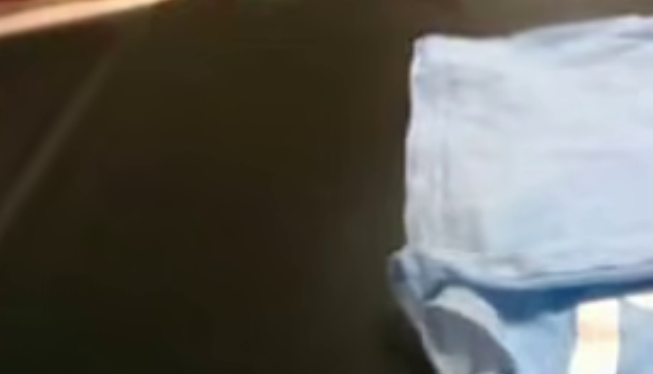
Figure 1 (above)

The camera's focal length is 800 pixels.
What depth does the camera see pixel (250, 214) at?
The depth of pixel (250, 214) is 390 millimetres.
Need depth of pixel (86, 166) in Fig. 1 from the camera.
From the lens, pixel (86, 166) in Fig. 1 is about 474 millimetres away.
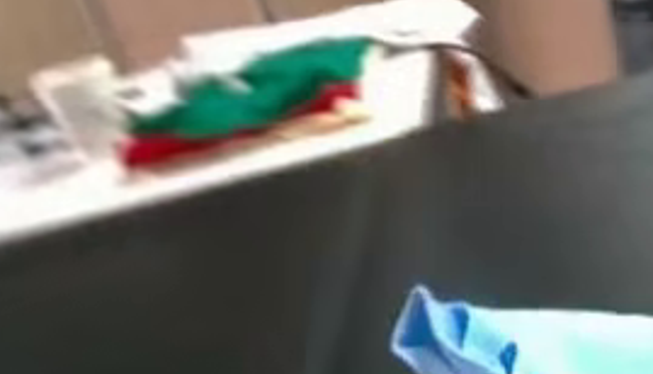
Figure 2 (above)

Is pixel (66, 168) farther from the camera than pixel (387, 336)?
Yes
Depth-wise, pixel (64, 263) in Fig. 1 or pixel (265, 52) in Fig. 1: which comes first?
For pixel (64, 263) in Fig. 1 versus pixel (265, 52) in Fig. 1, closer to the camera is pixel (64, 263) in Fig. 1.
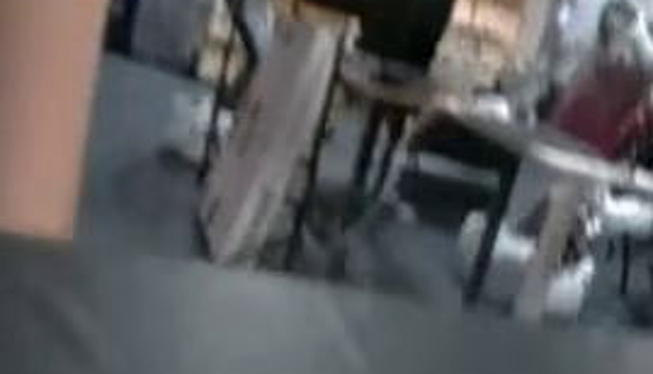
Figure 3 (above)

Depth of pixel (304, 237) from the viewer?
The camera is separated from pixel (304, 237) by 2539 millimetres.
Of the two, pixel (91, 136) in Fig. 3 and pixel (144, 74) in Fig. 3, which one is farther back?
Measured from the camera, the farther of pixel (91, 136) in Fig. 3 and pixel (144, 74) in Fig. 3 is pixel (144, 74) in Fig. 3.
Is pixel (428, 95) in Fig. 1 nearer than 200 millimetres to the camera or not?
No
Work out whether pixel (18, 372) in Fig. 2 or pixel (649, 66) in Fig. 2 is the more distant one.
Depth comparison of pixel (18, 372) in Fig. 2 and pixel (649, 66) in Fig. 2: the farther is pixel (649, 66) in Fig. 2.
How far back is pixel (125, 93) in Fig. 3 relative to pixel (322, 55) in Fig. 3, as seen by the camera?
Compared with pixel (322, 55) in Fig. 3, pixel (125, 93) in Fig. 3 is farther from the lens by 2384 millimetres.
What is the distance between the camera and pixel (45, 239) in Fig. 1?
Pixel (45, 239) in Fig. 1 sits 416 millimetres from the camera.
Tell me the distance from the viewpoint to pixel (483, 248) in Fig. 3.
Measured from the camera, pixel (483, 248) in Fig. 3 is 2568 millimetres away.
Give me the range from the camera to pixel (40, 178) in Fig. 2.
In camera coordinates, pixel (40, 178) in Fig. 2 has a depth of 869 millimetres.
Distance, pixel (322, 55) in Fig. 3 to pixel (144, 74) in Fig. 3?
The real-world distance between pixel (322, 55) in Fig. 3 and pixel (144, 74) in Fig. 3 is approximately 3261 millimetres.
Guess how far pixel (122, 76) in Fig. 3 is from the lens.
The distance between the lens and pixel (122, 76) in Fig. 3 is 5219 millimetres.
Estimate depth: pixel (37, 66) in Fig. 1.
The image puts pixel (37, 66) in Fig. 1 at a depth of 631 millimetres.
